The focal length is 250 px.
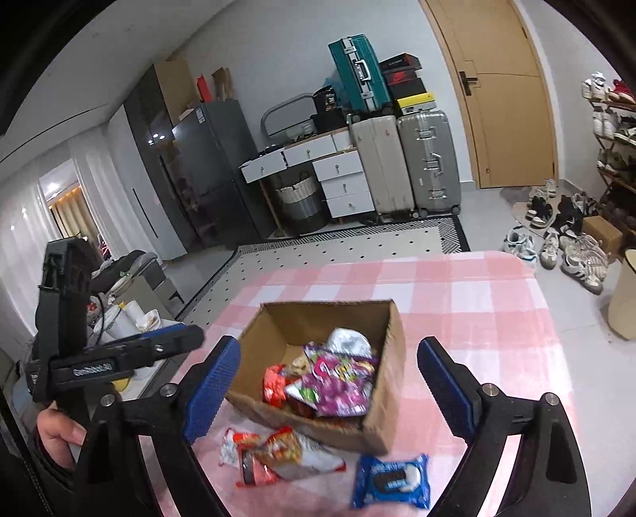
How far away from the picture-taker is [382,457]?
23.3cm

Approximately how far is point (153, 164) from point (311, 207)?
245.4cm

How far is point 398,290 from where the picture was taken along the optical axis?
49.2cm

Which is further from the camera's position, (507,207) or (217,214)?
(217,214)

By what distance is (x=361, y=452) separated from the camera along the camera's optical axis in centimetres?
23.4

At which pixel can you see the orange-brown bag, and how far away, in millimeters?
(290, 449), 209 millimeters

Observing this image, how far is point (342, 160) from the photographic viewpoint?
1885mm

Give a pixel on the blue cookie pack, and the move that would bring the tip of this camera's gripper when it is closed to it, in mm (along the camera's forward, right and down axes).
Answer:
[392,481], offset (58, 66, 186)

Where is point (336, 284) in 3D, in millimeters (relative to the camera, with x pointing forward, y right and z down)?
(586, 16, 20)

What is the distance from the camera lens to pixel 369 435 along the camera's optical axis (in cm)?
18.5

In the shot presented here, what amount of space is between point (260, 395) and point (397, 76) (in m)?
2.277

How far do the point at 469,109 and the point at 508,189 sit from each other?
0.962 m

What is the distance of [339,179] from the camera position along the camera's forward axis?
2015mm

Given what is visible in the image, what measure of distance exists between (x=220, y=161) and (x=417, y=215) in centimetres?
200.8

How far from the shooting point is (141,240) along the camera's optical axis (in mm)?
2993

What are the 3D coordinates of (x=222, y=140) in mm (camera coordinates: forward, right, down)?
(2033, -1093, -1381)

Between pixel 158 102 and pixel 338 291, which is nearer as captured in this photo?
pixel 338 291

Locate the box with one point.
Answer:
(392, 378)

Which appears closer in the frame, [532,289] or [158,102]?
[532,289]

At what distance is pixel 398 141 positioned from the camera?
1.650 metres
